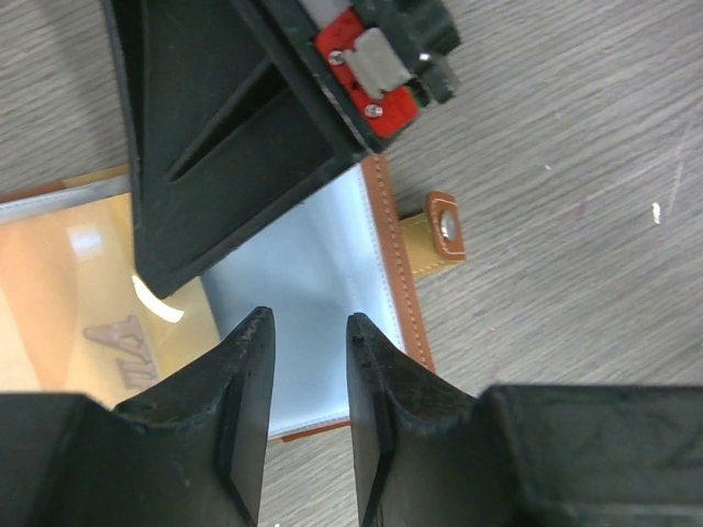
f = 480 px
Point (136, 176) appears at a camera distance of 11.4 centimeters.
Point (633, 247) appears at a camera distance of 19.9 centimeters.
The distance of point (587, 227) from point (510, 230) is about 3.4 centimeters.
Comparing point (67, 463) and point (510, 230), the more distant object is point (510, 230).
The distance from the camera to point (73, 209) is 12.7 centimeters.
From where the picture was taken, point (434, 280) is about 17.8 centimeters away.
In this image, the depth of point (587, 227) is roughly 19.3 centimeters.
